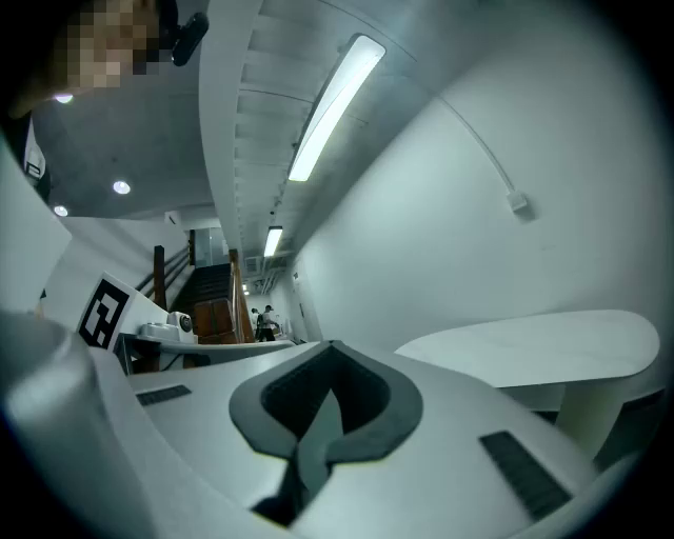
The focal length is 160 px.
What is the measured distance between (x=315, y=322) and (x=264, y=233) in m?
1.96

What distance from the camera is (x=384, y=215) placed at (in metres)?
1.28

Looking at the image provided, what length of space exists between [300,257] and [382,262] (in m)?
2.05

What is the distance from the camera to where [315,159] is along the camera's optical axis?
1.14 meters

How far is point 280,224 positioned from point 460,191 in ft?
8.53

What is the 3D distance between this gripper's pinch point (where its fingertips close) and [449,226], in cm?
107.8

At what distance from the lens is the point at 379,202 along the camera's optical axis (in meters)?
1.30

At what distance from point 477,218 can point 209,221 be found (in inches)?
280.27

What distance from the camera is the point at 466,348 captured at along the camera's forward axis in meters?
0.58

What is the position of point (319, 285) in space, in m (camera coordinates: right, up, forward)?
(-0.289, -0.310, 2.573)

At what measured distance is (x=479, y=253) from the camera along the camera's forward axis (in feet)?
2.38

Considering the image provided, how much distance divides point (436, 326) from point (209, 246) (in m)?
7.28

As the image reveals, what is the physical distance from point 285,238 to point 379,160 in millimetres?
2535

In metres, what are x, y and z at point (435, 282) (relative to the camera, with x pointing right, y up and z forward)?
(0.681, -0.110, 1.001)

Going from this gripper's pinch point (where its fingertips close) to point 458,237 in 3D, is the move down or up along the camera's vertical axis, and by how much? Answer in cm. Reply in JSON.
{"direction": "up", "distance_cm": 23.2}

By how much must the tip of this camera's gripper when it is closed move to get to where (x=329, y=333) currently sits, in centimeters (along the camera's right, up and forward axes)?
(-13.3, -107.6, 247.7)

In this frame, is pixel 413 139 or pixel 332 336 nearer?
pixel 413 139

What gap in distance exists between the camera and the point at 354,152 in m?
1.43

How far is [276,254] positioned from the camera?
128.46 inches

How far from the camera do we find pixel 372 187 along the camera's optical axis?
4.392ft

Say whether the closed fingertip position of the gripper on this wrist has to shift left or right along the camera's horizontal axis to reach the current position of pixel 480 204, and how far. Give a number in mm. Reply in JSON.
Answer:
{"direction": "right", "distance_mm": 802}

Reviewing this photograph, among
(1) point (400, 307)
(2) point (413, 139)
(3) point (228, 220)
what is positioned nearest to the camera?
(2) point (413, 139)

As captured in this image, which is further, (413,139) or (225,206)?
(225,206)

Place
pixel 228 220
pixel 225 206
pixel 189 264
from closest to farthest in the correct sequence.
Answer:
pixel 225 206, pixel 228 220, pixel 189 264

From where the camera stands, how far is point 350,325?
200.9 cm

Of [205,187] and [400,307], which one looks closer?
[400,307]

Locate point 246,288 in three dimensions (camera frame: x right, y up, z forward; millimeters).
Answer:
(-2957, -725, 4779)
